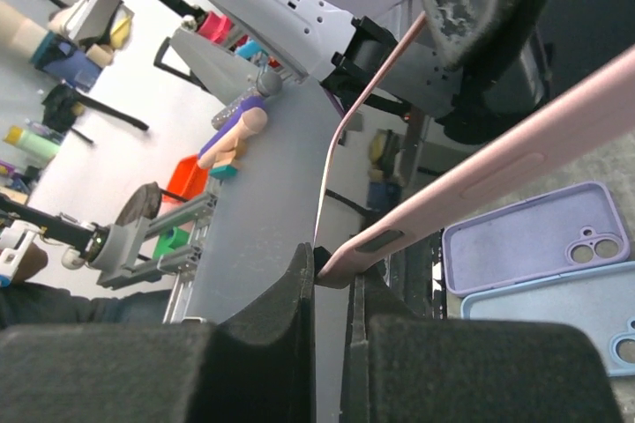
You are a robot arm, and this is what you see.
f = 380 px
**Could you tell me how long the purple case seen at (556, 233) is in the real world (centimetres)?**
15.2

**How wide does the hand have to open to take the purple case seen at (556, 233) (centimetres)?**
7.4

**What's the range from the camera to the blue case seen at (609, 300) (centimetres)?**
28.3

